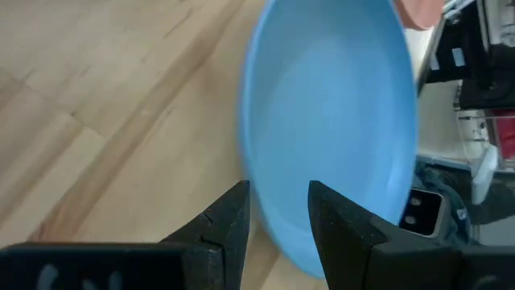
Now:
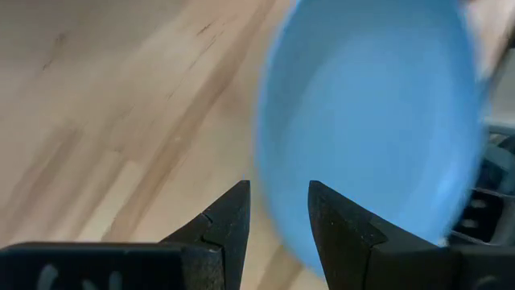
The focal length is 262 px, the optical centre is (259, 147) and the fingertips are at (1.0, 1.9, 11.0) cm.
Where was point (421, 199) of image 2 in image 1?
[372, 196]
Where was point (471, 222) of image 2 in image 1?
[411, 219]
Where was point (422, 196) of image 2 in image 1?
[373, 193]
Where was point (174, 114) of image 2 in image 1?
[144, 83]
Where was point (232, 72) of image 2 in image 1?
[210, 50]
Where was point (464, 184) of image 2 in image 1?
[409, 183]
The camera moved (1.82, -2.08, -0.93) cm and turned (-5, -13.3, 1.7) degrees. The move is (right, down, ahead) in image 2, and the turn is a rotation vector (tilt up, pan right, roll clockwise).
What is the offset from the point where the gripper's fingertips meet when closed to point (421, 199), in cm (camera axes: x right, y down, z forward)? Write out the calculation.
In image 1: (372, 196)
Lens distortion: small
Corrected for the turn = (372, 196) rotated by (5, 13.3, -1.7) degrees = (453, 173)
Disparity in x = 453 - 421 = 32 px
Pixels from centre = 453 - 259 = 194 px
Depth = (focal length * move right - pixels from centre * move ahead) / disparity = (262 * 1.82 - 194 * (-0.93)) / 32 = (476.84 - (-180.42)) / 32 = 657.26 / 32 = 20.5 cm
Right of the camera = (x - centre x) * depth / focal length = (421 - 259) * 20.5 / 262 = 12.7 cm
Down from the camera = (y - centre y) * depth / focal length = (199 - 147) * 20.5 / 262 = 4.1 cm
Offset = (right, down, depth) - fingertips = (12.7, 4.1, 20.5) - (1.0, 1.9, 11.0) = (11.7, 2.2, 9.5) cm
Between the fingers? no
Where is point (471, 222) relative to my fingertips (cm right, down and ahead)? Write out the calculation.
In image 1: (411, 219)
Lens distortion: small
Corrected for the turn = (411, 219) rotated by (5, 13.3, -1.7) degrees = (504, 200)
Disparity in x = 504 - 471 = 33 px
Pixels from centre = 504 - 259 = 245 px
Depth = (focal length * move right - pixels from centre * move ahead) / disparity = (262 * 1.82 - 245 * (-0.93)) / 33 = (476.84 - (-227.85)) / 33 = 704.69 / 33 = 21.4 cm
Right of the camera: about 17.6 cm
Down from the camera: about 6.2 cm
Offset = (right, down, depth) - fingertips = (17.6, 6.2, 21.4) - (1.0, 1.9, 11.0) = (16.6, 4.3, 10.4) cm
Between the fingers? no
